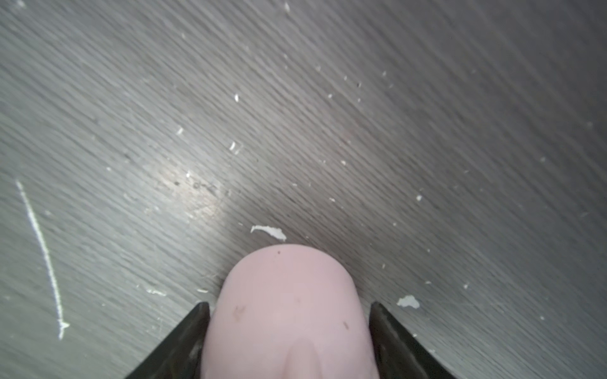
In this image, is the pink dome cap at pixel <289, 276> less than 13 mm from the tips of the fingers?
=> No.
